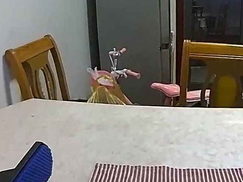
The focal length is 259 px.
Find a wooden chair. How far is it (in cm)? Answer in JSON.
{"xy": [37, 68], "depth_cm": 114.0}
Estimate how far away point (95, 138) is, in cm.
68.5
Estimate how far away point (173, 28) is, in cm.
261.8
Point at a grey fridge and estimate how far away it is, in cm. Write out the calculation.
Location: (131, 22)
Endpoints: (96, 23), (170, 23)
Size in pixels = 170 - 96 = 74 px
True size ~ 57.2 cm
Distance = focal length * true size / size in pixels = 259 * 57.2 / 74 = 200.2 cm
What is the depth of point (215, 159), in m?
0.58
